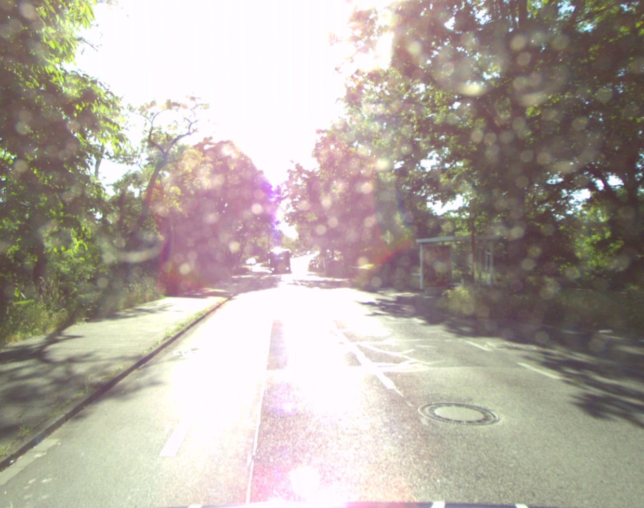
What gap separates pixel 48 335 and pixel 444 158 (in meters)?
24.4

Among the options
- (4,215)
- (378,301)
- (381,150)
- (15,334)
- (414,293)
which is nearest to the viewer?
(15,334)

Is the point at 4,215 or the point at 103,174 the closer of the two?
the point at 4,215

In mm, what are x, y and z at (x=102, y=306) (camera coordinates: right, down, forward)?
(-6448, 1534, 13144)

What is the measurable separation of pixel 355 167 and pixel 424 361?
20.3 m

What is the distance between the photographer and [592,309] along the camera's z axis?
1199 centimetres

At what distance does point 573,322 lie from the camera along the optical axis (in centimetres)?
1166

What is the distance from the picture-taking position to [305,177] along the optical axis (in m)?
47.7

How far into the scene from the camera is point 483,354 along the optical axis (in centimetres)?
870

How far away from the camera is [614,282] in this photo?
21227mm

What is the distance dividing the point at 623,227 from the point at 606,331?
16.6 metres

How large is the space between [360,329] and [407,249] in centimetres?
5773

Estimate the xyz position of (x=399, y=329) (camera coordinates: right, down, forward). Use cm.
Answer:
(176, 181, 1139)

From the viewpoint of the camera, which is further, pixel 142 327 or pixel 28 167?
pixel 142 327

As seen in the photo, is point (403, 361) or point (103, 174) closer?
point (403, 361)

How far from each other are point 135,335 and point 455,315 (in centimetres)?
856

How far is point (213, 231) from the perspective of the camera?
1610 inches

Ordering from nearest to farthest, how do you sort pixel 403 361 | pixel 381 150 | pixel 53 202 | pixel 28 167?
pixel 403 361 < pixel 53 202 < pixel 28 167 < pixel 381 150

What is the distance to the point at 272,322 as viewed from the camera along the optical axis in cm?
1280

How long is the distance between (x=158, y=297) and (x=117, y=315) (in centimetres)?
498

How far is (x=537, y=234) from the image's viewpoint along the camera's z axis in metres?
31.9

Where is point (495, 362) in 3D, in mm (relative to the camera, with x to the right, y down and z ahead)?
(2798, 1808, 8072)

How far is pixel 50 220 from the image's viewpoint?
462 inches
